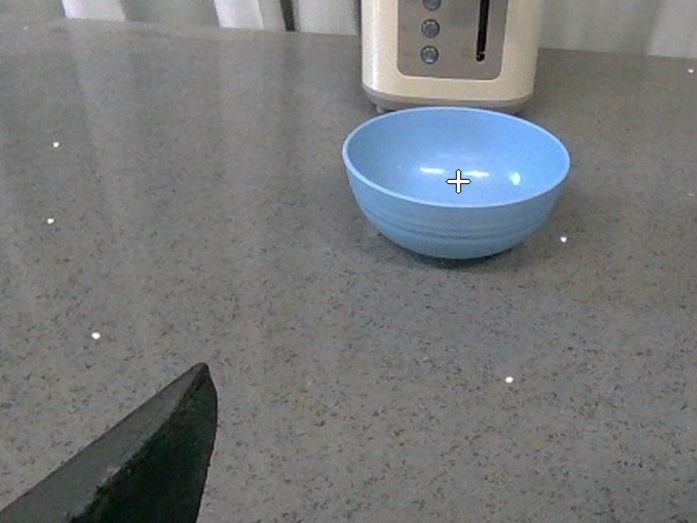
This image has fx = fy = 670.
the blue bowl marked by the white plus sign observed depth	0.468 m
